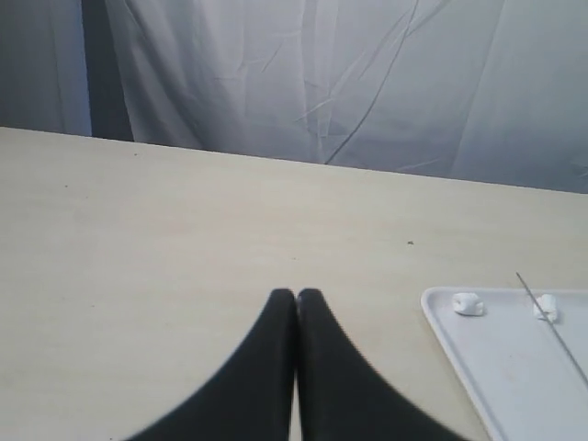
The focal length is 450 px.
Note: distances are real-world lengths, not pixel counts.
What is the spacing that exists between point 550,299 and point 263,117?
545 mm

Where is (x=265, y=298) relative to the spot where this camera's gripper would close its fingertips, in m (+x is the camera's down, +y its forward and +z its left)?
(0.058, 0.296, 0.027)

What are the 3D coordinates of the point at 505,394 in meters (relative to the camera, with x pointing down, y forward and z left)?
(0.150, 0.353, -0.165)

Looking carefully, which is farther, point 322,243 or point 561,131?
point 561,131

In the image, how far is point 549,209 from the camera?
686 millimetres

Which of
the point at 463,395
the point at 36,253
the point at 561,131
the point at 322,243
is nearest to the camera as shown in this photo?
the point at 463,395

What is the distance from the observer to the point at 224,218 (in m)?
0.528

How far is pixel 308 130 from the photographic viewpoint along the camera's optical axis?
828mm

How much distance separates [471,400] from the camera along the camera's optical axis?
1.116ft

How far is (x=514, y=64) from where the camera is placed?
29.91 inches

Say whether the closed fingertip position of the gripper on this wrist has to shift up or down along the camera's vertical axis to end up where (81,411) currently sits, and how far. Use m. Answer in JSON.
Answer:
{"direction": "down", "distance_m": 0.104}

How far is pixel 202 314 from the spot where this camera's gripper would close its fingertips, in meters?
0.285

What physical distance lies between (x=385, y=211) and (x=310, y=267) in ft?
0.584

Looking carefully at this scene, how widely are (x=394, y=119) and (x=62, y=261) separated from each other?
590 millimetres

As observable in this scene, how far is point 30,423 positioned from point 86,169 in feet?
1.210

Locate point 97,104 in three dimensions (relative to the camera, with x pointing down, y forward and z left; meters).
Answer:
(-0.197, 0.937, 0.400)

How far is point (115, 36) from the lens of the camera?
847mm

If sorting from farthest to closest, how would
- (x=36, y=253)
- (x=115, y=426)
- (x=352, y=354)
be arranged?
(x=36, y=253), (x=115, y=426), (x=352, y=354)

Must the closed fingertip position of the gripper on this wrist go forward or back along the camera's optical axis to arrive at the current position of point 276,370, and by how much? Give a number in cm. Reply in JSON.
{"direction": "back", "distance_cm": 4.2}

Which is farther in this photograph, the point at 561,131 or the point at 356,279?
the point at 561,131

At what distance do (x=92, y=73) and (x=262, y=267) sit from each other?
2.168 feet

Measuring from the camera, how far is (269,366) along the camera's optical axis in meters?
0.079

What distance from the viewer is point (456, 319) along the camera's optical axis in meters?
0.423

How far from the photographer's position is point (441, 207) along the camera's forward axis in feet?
2.094

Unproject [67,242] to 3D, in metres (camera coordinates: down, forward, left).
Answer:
(0.041, 0.449, 0.222)

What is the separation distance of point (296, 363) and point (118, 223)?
437 mm

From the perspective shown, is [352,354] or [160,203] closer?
[352,354]
